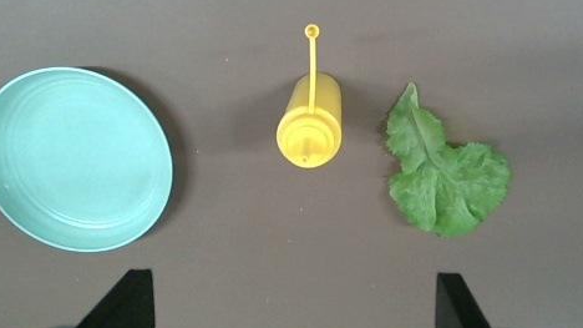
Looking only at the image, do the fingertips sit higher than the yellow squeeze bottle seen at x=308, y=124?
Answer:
No
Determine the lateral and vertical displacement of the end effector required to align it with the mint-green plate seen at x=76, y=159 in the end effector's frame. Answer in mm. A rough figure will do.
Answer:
Left 252 millimeters / down 33 millimeters
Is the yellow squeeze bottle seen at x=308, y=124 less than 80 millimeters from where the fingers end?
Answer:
No
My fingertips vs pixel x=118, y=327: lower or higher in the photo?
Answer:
Higher
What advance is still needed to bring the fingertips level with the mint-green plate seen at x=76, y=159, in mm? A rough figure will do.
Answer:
About 339 millimeters
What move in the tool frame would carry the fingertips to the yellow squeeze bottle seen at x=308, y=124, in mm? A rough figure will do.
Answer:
Left 3 millimeters / up 28 millimeters / forward 180 millimeters
